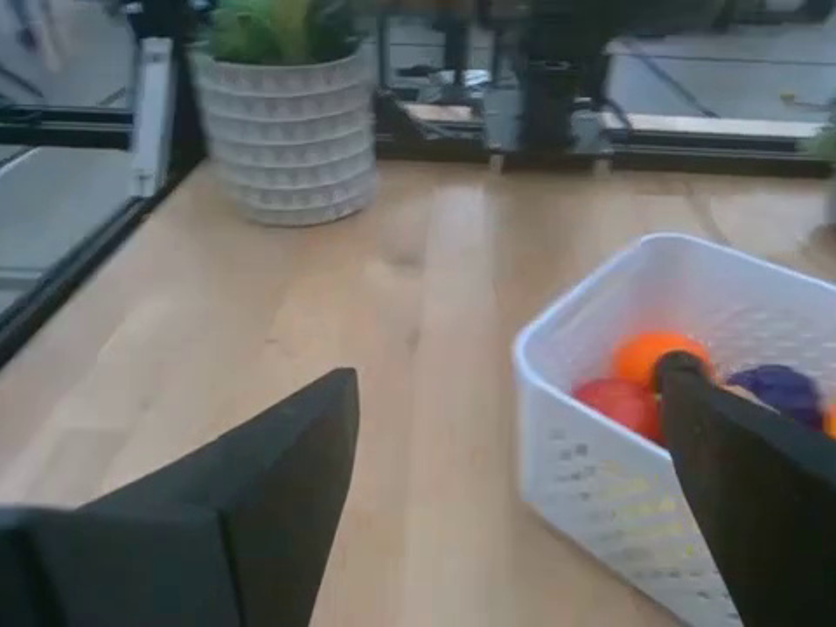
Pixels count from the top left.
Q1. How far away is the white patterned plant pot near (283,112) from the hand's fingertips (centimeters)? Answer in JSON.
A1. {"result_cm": 36.6}

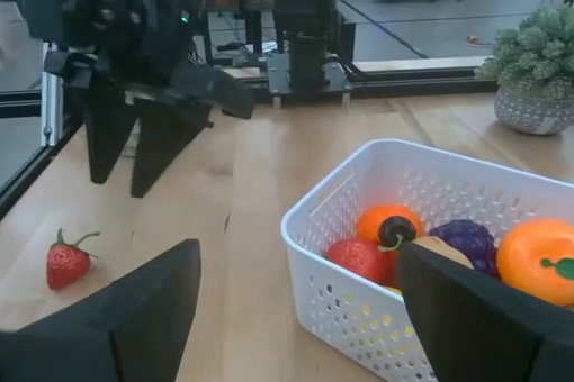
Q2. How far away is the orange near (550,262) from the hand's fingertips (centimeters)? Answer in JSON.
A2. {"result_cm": 19.0}

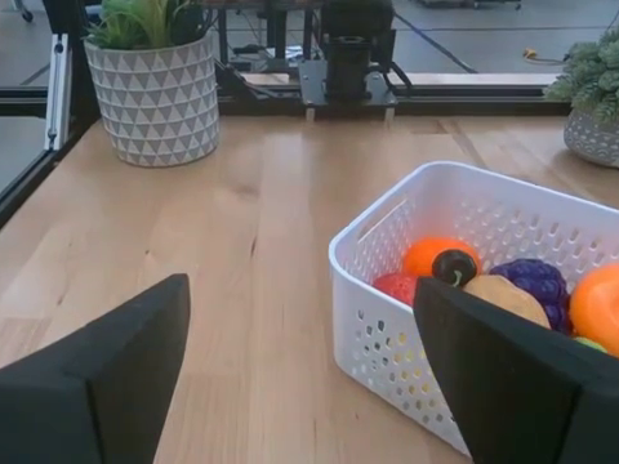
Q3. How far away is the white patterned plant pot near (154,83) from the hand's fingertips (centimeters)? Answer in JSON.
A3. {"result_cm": 36.4}

